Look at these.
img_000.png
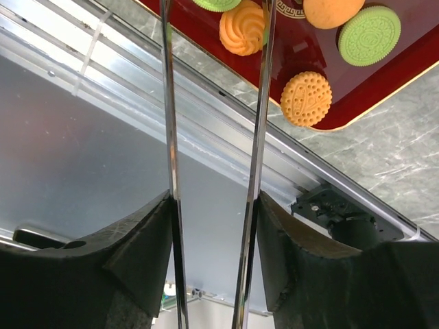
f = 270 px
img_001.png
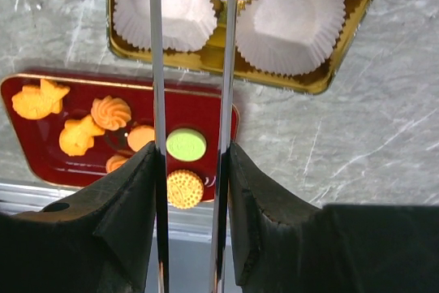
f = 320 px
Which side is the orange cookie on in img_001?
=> left
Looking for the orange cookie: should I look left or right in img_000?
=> right
